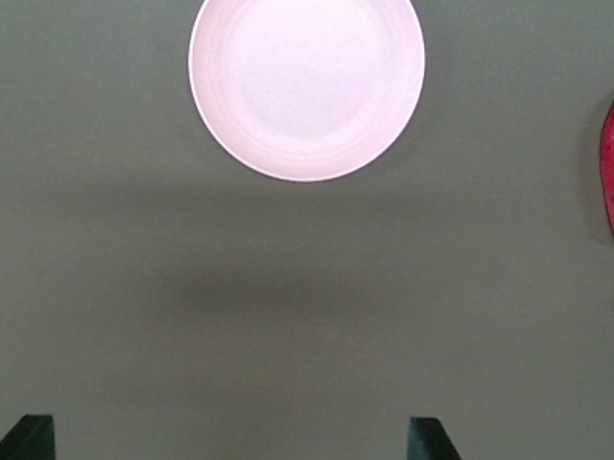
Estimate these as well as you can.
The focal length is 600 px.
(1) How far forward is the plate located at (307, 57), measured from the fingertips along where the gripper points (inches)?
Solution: Around 14.2 in forward.
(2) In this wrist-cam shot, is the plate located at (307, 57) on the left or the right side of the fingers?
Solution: Right!
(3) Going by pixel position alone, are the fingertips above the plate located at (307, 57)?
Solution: No.
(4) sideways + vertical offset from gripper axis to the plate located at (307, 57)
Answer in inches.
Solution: It's 1.6 in right and 6.1 in up in the gripper's frame.
